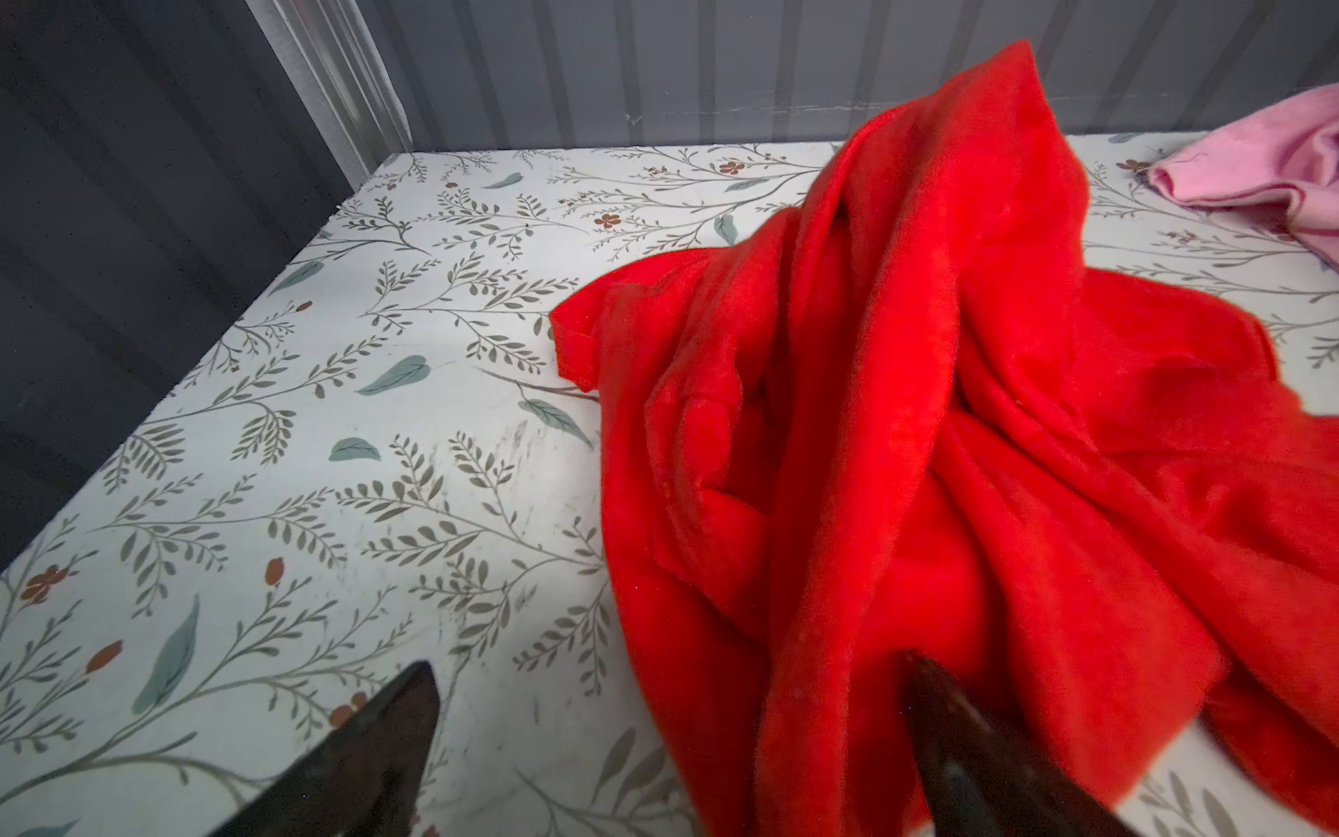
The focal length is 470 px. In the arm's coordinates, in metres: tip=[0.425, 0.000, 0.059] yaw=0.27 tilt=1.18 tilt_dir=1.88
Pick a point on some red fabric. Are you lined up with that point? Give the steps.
Red fabric: pixel (1039, 498)
Spot straight below the gripper: (673, 713)
Error right in the picture: about 0.082 m
Error up in the picture: about 0.031 m
Picture right, in the arm's axes = (cos(yaw), sin(yaw)) = (cos(0.27), sin(0.27)) = (0.964, 0.267)
Picture up, in the arm's axes = (-sin(yaw), cos(yaw)) = (-0.267, 0.964)
Move = error right * picture right + error up * picture up = 0.082 * (0.964, 0.267) + 0.031 * (-0.267, 0.964) = (0.071, 0.052) m
New position = tip + move = (0.425, 0.000) + (0.071, 0.052) = (0.496, 0.052) m
Length of the move = sqrt(0.071^2 + 0.052^2) = 0.088 m
Lined up (within 0.02 m)? 0.088 >= 0.02, so no
